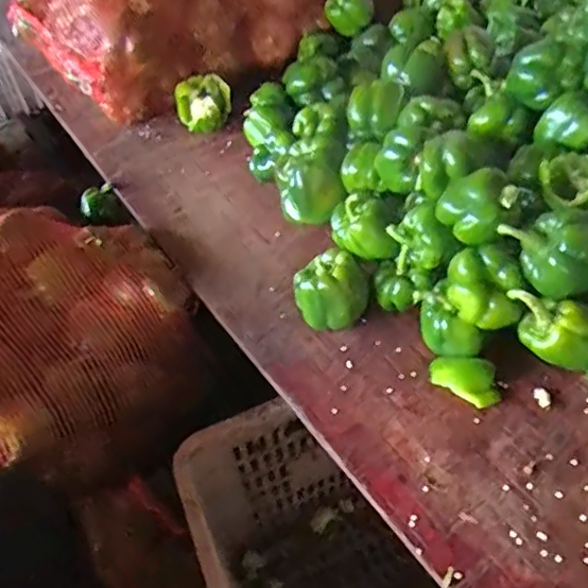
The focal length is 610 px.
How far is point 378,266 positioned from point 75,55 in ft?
2.19

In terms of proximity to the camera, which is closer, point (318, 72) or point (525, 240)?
point (525, 240)

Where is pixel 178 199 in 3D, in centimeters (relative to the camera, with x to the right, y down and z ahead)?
(-16.6, -13.7, 88.2)

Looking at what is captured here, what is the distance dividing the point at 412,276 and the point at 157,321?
30.8 cm

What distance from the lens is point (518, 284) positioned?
21.84 inches

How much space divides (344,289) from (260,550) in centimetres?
42.1

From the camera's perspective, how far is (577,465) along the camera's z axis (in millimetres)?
530

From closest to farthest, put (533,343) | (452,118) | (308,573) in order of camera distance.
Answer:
1. (533,343)
2. (452,118)
3. (308,573)

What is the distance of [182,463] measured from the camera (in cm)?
65.4

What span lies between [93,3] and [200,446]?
0.72 m

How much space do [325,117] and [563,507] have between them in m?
0.56

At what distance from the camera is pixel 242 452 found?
71.1 cm

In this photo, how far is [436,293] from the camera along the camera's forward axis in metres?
0.61

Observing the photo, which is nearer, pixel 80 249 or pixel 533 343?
pixel 533 343

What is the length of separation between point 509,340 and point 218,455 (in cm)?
33.9

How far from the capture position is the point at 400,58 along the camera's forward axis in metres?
0.80

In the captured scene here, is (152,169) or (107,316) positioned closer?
(107,316)

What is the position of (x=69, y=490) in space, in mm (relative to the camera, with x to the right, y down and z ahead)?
(-227, 199, 620)

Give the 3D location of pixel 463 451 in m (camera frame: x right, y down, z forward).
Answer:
(0.153, 0.143, 0.556)

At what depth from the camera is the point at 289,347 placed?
2.193 ft

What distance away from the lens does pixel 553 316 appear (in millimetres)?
537

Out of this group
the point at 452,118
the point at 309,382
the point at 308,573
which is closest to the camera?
the point at 309,382

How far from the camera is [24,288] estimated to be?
2.330 feet
